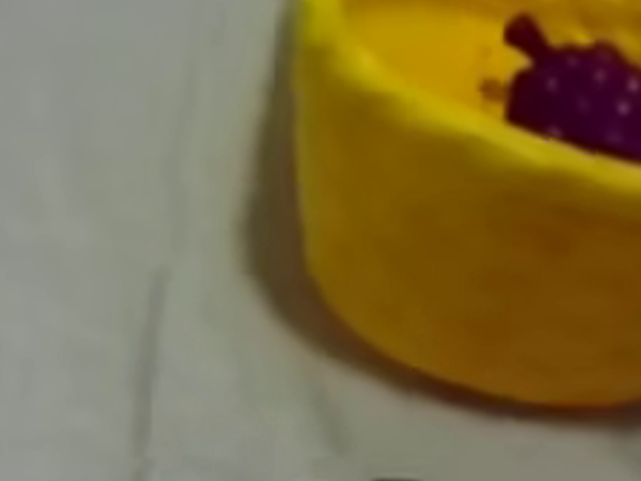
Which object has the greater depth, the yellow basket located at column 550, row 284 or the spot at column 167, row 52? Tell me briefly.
The spot at column 167, row 52, I'd say.
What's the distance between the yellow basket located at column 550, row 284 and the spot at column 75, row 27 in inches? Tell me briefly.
approx 8.6 in
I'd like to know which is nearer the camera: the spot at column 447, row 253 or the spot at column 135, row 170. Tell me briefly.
The nearer one is the spot at column 447, row 253.
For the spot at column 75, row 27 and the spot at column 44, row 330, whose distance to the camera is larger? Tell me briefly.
The farther one is the spot at column 75, row 27.
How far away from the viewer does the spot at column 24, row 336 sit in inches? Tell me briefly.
That's 12.2 in.
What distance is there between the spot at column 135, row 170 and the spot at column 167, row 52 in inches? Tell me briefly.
~2.5 in
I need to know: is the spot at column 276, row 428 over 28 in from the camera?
no
